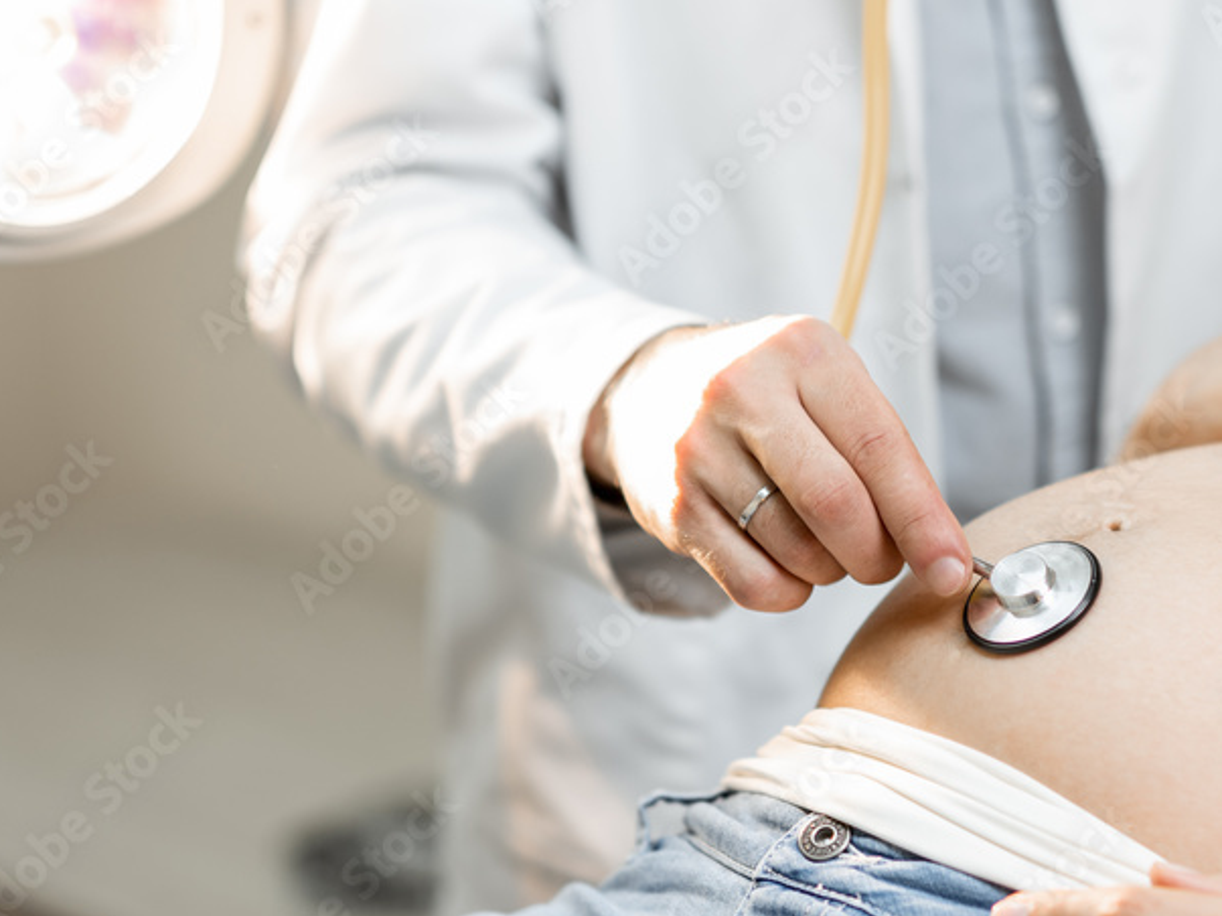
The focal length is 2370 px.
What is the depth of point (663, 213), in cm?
109.5
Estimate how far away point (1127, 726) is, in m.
0.762
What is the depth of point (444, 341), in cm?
95.5
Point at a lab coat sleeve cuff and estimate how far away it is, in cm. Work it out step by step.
Pixel: (611, 519)
Opposite edges: (623, 292), (643, 608)
Size in pixels = sqrt((643 - 623)^2 + (608 - 292)^2) = 317 px
True size ≈ 12.4 cm
Distance = focal length * true size / size in pixels = 2370 * 12.4 / 317 = 92.7 cm
